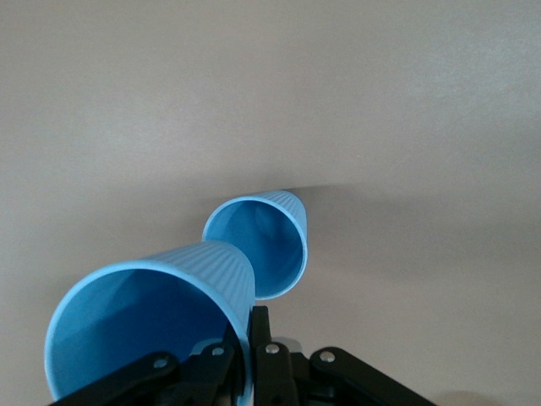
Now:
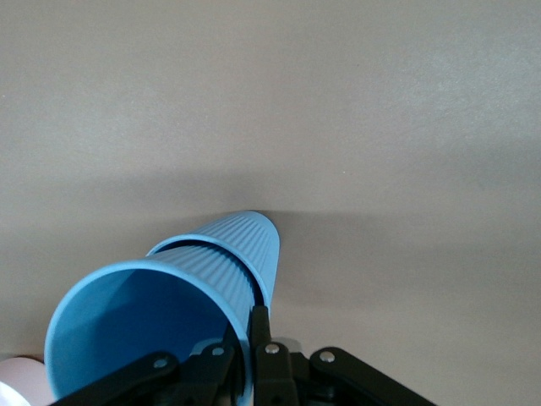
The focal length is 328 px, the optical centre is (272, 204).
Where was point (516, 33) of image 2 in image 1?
[500, 28]
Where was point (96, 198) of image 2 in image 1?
[155, 189]
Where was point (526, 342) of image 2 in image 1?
[526, 294]
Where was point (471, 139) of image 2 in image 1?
[466, 121]
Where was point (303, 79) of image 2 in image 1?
[320, 80]
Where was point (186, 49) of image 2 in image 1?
[223, 63]
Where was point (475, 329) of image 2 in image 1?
[481, 285]
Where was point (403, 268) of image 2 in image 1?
[414, 235]
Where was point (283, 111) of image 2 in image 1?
[305, 108]
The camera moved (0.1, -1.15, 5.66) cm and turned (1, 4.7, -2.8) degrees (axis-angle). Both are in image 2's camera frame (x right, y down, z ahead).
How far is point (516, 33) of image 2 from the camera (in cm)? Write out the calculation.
In image 1: (500, 28)
Lens distortion: small
With the camera's turn undone = (500, 28) rotated by (-1, -4.7, 2.8) degrees = (468, 54)
Shift in x = 468 - 516 = -48 px
Pixels from centre = 468 - 272 = 196 px
Depth = (focal length · move right - pixels from centre · move ahead) / shift = (328 · 0.1 - 196 · 5.66) / (-48) = (32.8 - 1109.36) / (-48) = -1076.56 / (-48) = 22.4 cm
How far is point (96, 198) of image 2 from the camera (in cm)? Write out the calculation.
In image 1: (155, 189)
Lens distortion: small
With the camera's turn undone = (155, 189) rotated by (-1, -4.7, 2.8) degrees = (125, 188)
Shift in x = 125 - 96 = 29 px
Pixels from centre = 125 - 272 = -147 px
Depth = (focal length · move right - pixels from centre · move ahead) / shift = (328 · 0.1 - (-147) · 5.66) / 29 = (32.8 - (-832.02)) / 29 = 864.82 / 29 = 29.8 cm
